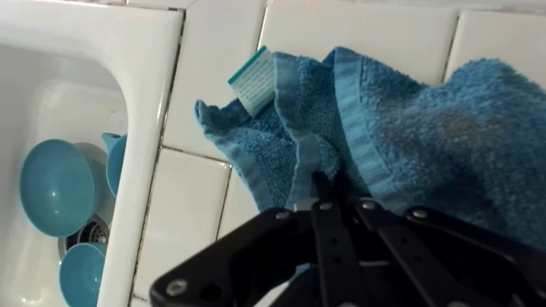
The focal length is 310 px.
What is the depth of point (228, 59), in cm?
20.6
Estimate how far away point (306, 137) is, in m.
0.166
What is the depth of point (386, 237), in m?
0.099
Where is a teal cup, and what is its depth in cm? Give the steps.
Pixel: (114, 140)
Endpoints: (109, 189), (114, 133)
Size in the image = sqrt((114 - 109)^2 + (189 - 133)^2) = 56 px
Actual size: about 7.3 cm
Distance from the camera = focal length * actual size / size in the image = 310 * 7.3 / 56 = 40.4 cm
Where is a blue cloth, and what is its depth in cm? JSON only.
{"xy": [437, 146], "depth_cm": 14.0}
